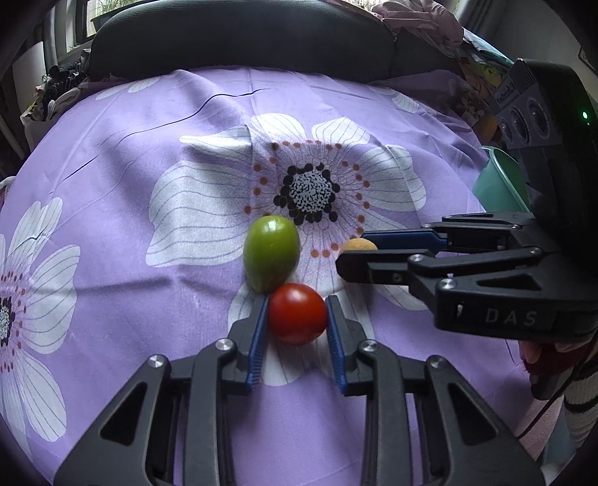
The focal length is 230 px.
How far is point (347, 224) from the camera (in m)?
0.167
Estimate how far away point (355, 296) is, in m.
0.143
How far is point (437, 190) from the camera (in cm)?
19.4
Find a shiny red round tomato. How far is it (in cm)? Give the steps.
Position in the image: (298, 316)
Endpoints: (268, 314), (327, 314)
Apparent span = 327 - 268 = 59 px
Actual span ~ 2.8 cm
Distance from the camera = focal length * actual span / apparent span = 230 * 2.8 / 59 = 10.9 cm
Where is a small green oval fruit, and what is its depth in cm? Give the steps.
Position in the image: (273, 245)
Endpoints: (243, 254), (299, 254)
Apparent span = 299 - 243 = 56 px
Actual span ~ 3.1 cm
Distance from the camera = focal length * actual span / apparent span = 230 * 3.1 / 56 = 12.7 cm
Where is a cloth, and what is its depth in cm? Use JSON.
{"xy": [129, 211], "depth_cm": 12.9}
